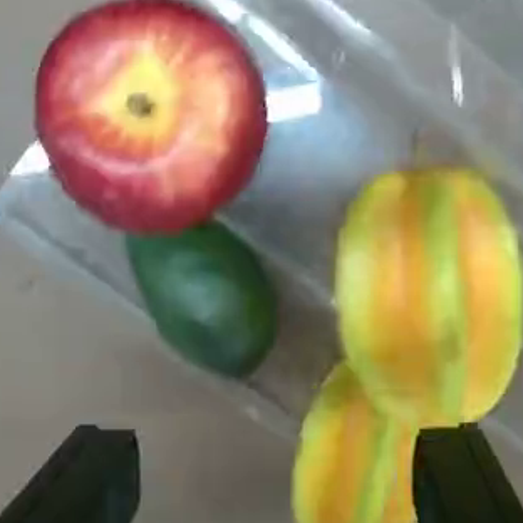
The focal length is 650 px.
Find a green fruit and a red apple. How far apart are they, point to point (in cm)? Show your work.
Green fruit: at (203, 282), depth: about 28.7 cm
Red apple: at (151, 89), depth: about 20.0 cm
Offset across the image: about 6.6 cm
Depth offset = 28.7 - 20.0 = 8.7 cm
Straight-line distance = sqrt(offset across the image^2 + depth offset^2) = sqrt(6.6^2 + 8.7^2) = 10.9 cm
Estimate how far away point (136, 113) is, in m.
0.200
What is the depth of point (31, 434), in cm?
37.3
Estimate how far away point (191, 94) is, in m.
0.200
